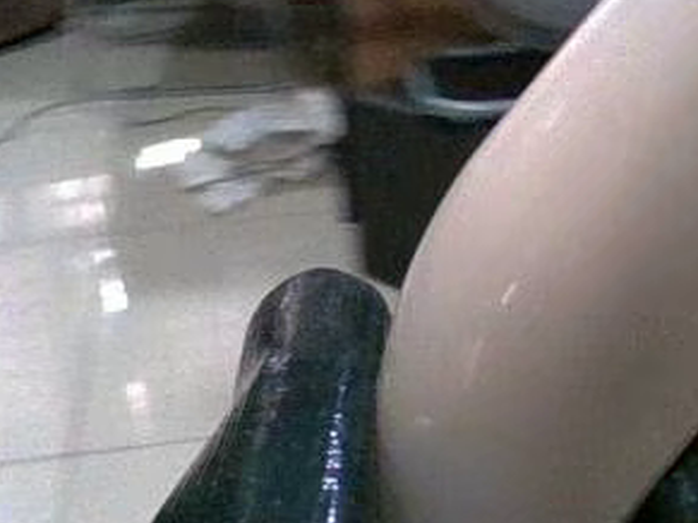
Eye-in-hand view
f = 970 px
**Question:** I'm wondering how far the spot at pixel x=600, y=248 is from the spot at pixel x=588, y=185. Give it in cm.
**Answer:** around 0.4 centimetres

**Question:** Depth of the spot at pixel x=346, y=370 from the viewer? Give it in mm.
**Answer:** around 73 millimetres

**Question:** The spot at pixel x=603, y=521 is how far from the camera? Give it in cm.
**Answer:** around 6.4 centimetres

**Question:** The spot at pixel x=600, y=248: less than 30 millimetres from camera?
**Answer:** no

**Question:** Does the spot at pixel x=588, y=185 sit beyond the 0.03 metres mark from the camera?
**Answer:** yes

